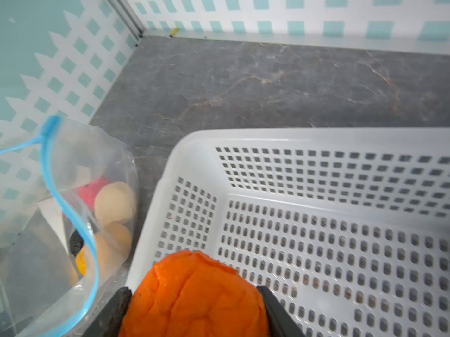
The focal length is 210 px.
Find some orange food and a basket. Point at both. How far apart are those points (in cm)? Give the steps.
Orange food: at (195, 326), depth ≈ 7.0 cm
Basket: at (334, 214), depth ≈ 24.3 cm
Offset in the image plane ≈ 16.1 cm
Depth offset = 24.3 − 7.0 = 17.3 cm
Distance = √(offset in the image plane² + depth offset²) = √(16.1² + 17.3²) = 23.6 cm
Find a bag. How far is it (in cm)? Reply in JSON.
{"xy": [20, 193], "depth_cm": 59.8}
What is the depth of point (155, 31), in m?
0.604
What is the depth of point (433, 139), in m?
0.146
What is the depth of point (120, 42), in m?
0.640
